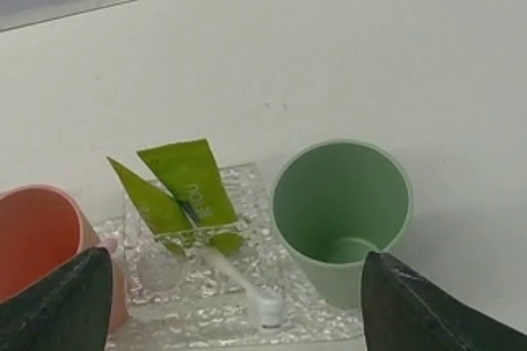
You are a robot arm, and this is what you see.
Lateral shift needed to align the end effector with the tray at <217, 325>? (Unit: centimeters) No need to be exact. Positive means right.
-2
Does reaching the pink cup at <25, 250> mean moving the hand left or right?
left
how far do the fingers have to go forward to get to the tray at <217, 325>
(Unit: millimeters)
160
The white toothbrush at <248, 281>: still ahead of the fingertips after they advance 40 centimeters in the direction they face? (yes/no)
no
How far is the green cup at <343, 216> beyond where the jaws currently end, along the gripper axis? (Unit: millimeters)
214
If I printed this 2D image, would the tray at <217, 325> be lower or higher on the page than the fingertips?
lower
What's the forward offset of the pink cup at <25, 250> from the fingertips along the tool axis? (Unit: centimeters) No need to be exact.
19
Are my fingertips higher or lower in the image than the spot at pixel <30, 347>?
higher
